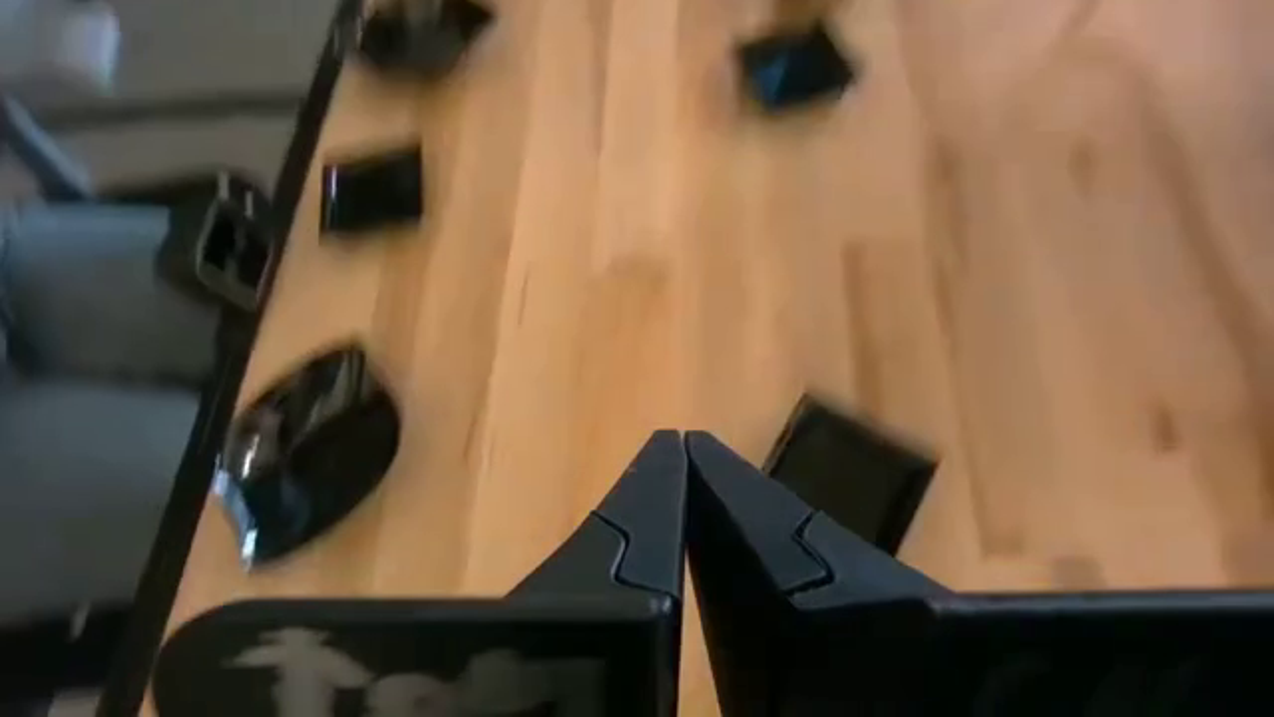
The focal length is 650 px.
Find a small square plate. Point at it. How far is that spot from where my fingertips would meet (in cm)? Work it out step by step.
Where the fingertips would meet: pixel (697, 467), depth ~ 10.9 cm
Small square plate: pixel (373, 186), depth ~ 38.4 cm
Forward = object depth - fingertip depth = 38.4 - 10.9 = 27.5 cm
Right of the fingertips ~ -16.5 cm
Down from the fingertips ~ -11.9 cm
Straight-line distance = sqrt(forward**2 + right**2 + down**2) = sqrt(27.5**2 + (-16.5)**2 + (-11.9)**2) = 34.2 cm
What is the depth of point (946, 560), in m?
0.265
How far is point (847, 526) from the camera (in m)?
0.268
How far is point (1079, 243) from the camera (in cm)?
31.6
